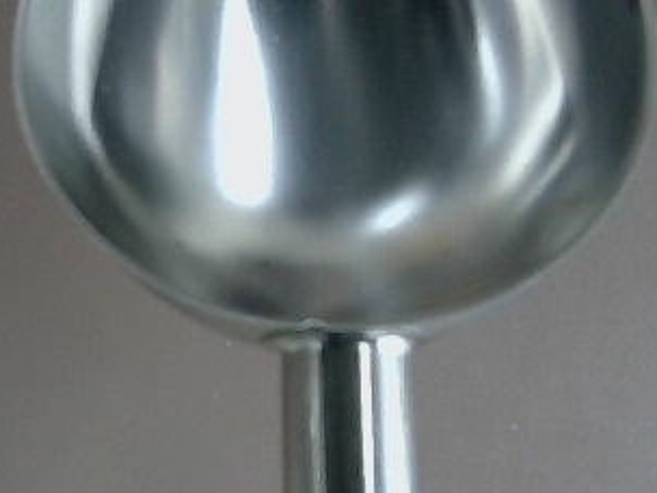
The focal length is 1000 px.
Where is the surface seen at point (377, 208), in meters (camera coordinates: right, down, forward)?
(0.006, -0.005, 0.129)

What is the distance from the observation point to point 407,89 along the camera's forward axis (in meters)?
0.133

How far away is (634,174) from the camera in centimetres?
37.7

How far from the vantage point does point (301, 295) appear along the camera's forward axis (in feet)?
0.408

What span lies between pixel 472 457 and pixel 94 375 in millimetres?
146

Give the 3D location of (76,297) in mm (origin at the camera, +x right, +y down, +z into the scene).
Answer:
(-91, 18, 354)

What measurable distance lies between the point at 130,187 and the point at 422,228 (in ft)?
0.129

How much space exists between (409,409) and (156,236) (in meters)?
0.261

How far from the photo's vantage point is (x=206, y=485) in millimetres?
372

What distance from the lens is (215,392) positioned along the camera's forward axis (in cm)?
36.7

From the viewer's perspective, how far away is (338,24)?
132mm

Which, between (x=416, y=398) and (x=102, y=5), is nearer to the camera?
(x=102, y=5)

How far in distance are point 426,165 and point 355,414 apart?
0.036 metres

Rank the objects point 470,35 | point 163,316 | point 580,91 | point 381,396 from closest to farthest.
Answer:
point 381,396
point 470,35
point 580,91
point 163,316

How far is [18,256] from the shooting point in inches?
13.75

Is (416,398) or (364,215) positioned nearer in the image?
(364,215)

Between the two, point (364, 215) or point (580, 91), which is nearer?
point (364, 215)

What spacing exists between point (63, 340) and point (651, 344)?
0.220 m

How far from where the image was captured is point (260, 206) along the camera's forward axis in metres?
0.128

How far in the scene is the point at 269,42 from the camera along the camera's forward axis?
0.132 meters

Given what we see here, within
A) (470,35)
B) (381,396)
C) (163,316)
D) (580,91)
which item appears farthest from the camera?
(163,316)

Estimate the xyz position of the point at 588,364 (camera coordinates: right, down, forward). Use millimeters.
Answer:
(98, 45, 386)
